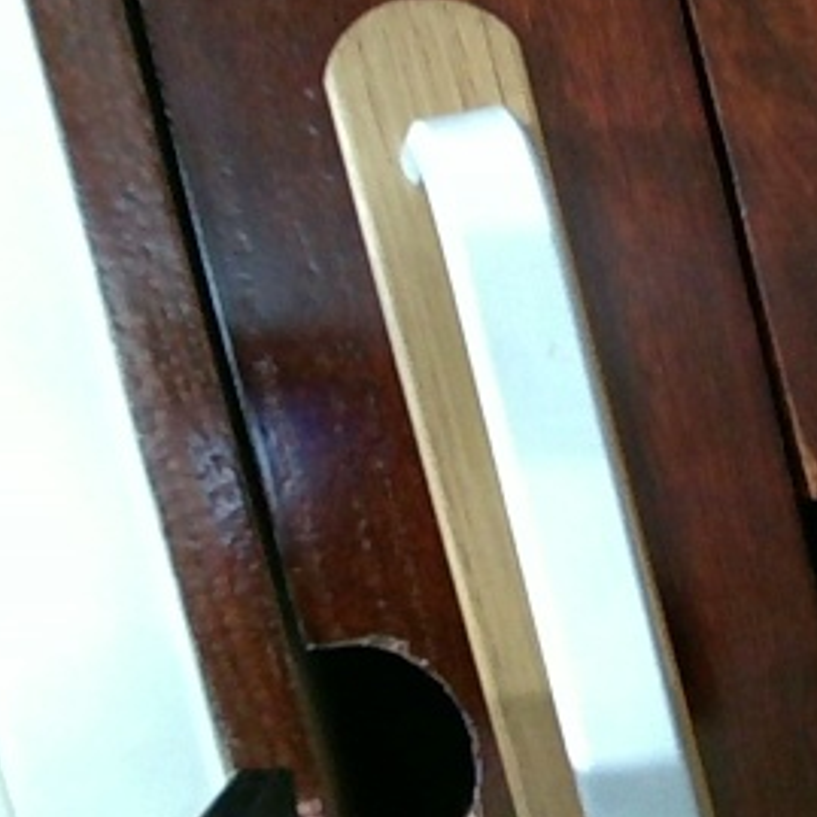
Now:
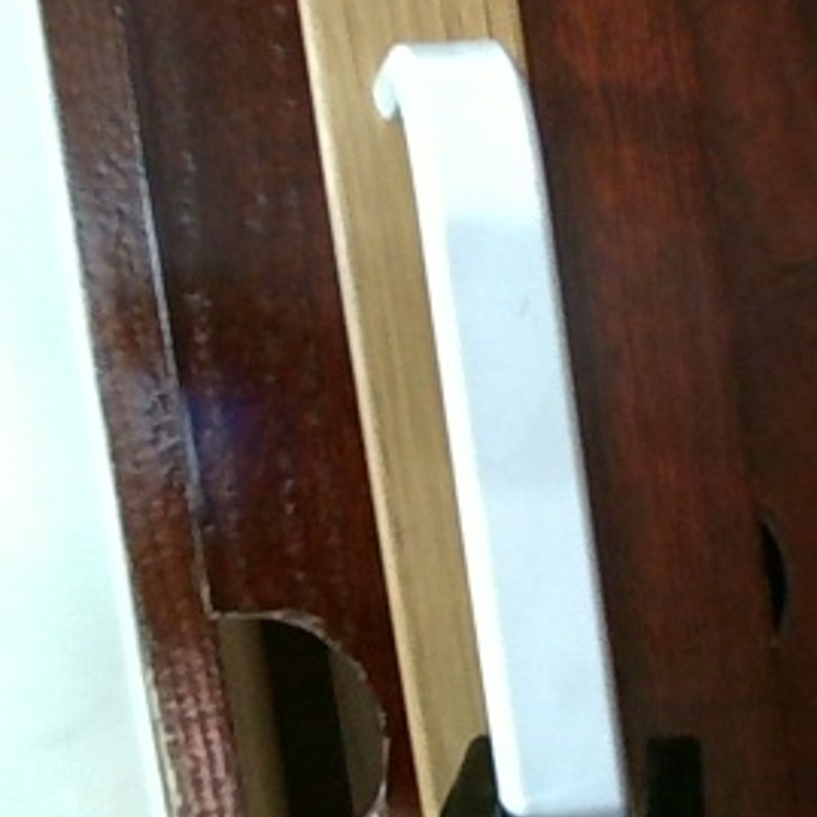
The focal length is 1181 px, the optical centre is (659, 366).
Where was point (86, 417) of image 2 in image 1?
[133, 489]
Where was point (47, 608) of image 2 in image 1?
[112, 710]
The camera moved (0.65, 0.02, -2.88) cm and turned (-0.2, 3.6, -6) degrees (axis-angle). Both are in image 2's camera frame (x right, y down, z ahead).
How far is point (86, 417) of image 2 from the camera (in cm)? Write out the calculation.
Same point in image 1: (133, 489)
Lens distortion: small
With the camera's turn undone = (133, 489) rotated by (0.2, -3.6, 6) degrees = (31, 427)
Shift in x = 31 - 86 = -55 px
Pixels from centre = 31 - 659 = -628 px
Depth = (focal length * move right - pixels from centre * move ahead) / shift = (1181 * 0.65 - (-628) * (-2.88)) / (-55) = (767.65 - 1808.64) / (-55) = -1040.99 / (-55) = 18.9 cm
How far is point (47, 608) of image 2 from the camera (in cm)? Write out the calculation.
Same point in image 1: (112, 710)
Lens distortion: small
With the camera's turn undone = (112, 710) rotated by (0.2, -3.6, 6) degrees = (-15, 652)
Shift in x = -15 - 47 = -62 px
Pixels from centre = -15 - 659 = -674 px
Depth = (focal length * move right - pixels from centre * move ahead) / shift = (1181 * 0.65 - (-674) * (-2.88)) / (-62) = (767.65 - 1941.12) / (-62) = -1173.47 / (-62) = 18.9 cm
